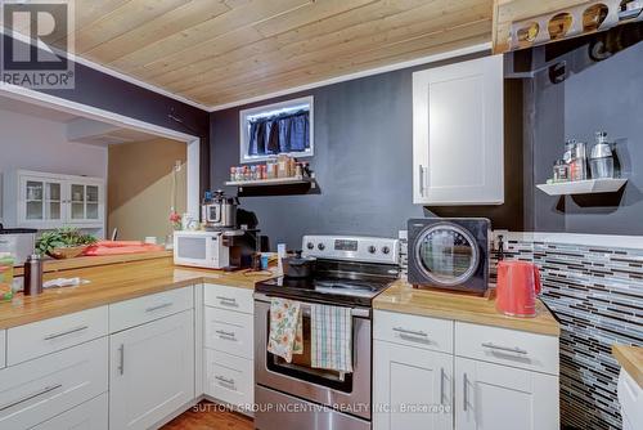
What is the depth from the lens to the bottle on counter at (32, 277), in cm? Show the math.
Opposite edges: (33, 254), (33, 295)
Actual size across the view ≈ 20.6 cm
Size in pixels = 295 - 254 = 41 px
Focal length ≈ 310 px
Depth = focal length * actual size / size in pixels = 310 * 20.6 / 41 = 155.8 cm
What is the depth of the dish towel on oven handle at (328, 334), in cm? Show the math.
Opposite edges: (331, 305), (331, 370)
Actual size across the view ≈ 32.7 cm
Size in pixels = 370 - 305 = 65 px
Depth = focal length * actual size / size in pixels = 310 * 32.7 / 65 = 156.0 cm
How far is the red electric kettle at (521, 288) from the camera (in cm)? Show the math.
Opposite edges: (518, 260), (518, 316)
Actual size across the view ≈ 23.8 cm
Size in pixels = 316 - 260 = 56 px
Depth = focal length * actual size / size in pixels = 310 * 23.8 / 56 = 131.8 cm
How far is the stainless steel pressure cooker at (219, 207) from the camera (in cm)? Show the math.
Opposite edges: (219, 190), (219, 229)
Actual size across the view ≈ 30.2 cm
Size in pixels = 229 - 190 = 39 px
Depth = focal length * actual size / size in pixels = 310 * 30.2 / 39 = 240.1 cm
